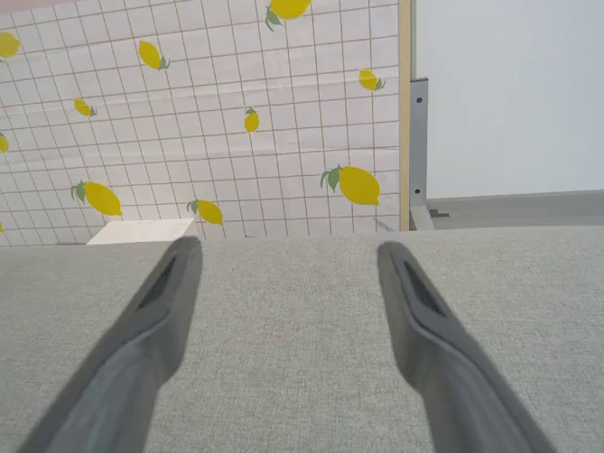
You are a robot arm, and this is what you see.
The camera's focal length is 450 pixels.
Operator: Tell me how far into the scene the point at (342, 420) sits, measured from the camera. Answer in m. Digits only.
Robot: 0.25
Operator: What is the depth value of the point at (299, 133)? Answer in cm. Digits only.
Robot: 89
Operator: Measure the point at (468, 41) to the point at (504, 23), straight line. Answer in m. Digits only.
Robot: 0.07
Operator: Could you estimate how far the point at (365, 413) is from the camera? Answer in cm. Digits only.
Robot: 25
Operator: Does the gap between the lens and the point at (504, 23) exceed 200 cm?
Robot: no
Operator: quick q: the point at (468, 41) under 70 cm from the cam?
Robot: no
